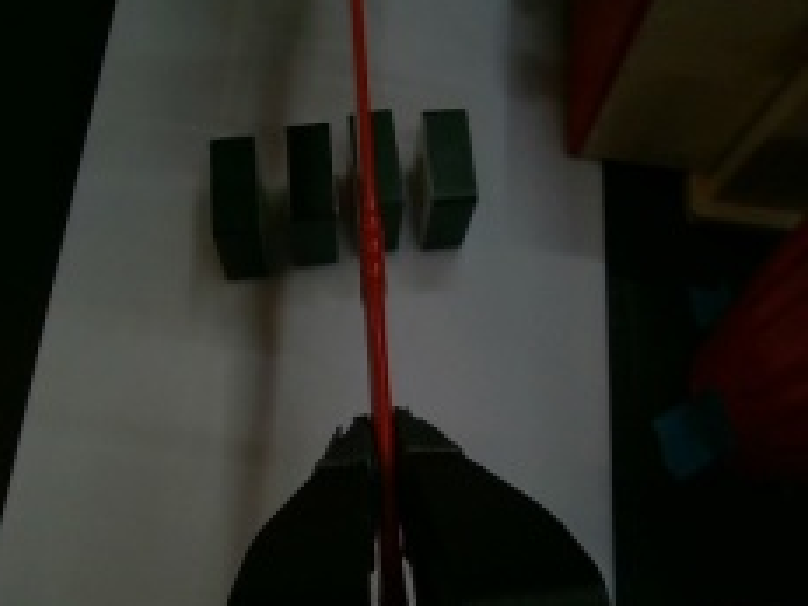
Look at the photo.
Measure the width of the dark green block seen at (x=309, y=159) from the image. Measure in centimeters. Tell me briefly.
1.9 cm

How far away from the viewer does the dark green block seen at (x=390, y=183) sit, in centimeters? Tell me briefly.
Looks like 24.9 cm.

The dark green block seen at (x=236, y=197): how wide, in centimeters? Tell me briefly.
It measures about 2.3 cm.

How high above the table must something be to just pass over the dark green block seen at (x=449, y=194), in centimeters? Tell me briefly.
Its top is 4.0 cm up.

